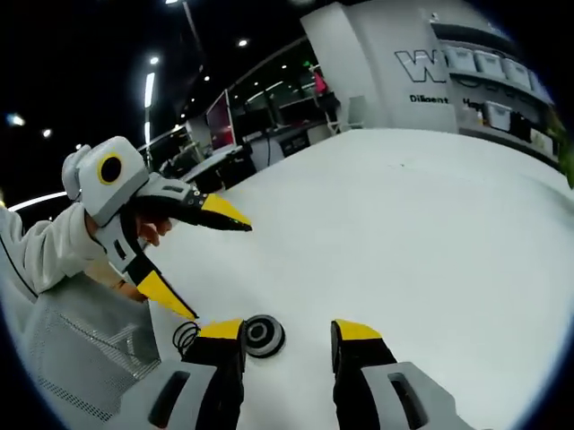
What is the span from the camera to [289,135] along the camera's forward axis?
2.057 meters

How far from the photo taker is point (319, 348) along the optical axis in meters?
0.139

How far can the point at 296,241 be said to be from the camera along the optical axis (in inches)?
10.84

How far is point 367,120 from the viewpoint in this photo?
1823 mm

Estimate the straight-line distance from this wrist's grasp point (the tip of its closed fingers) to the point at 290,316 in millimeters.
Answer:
58

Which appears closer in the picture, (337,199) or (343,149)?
(337,199)

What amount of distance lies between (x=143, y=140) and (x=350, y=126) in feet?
14.255

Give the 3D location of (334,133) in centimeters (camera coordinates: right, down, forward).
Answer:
(59.4, -125.7, 223.8)

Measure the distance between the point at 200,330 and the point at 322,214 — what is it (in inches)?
9.97

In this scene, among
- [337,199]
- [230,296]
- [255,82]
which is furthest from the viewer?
[255,82]

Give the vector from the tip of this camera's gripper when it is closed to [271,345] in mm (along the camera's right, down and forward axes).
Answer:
(-19, 37, 12)

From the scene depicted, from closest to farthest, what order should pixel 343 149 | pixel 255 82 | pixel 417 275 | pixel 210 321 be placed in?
pixel 417 275, pixel 210 321, pixel 343 149, pixel 255 82

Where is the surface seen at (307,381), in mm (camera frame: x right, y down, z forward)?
(15, 125, 116)

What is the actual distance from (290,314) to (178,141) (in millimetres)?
4577

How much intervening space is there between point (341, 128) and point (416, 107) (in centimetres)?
156.6

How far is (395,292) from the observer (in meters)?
0.159

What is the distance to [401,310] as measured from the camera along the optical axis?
0.141 metres

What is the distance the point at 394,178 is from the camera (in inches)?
13.70

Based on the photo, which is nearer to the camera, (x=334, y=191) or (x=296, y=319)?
(x=296, y=319)

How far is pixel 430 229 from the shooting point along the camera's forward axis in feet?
0.670

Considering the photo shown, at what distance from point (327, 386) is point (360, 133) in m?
1.010

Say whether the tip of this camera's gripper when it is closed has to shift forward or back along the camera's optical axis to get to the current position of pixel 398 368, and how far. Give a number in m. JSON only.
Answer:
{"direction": "back", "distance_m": 0.081}

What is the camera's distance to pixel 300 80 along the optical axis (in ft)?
8.098

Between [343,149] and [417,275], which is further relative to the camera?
[343,149]

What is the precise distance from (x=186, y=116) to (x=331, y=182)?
4598 millimetres

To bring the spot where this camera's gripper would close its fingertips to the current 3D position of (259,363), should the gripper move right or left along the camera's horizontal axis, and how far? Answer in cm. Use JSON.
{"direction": "left", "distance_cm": 3.1}

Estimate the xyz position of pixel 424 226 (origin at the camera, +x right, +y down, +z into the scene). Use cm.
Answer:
(18.8, -0.2, 21.4)
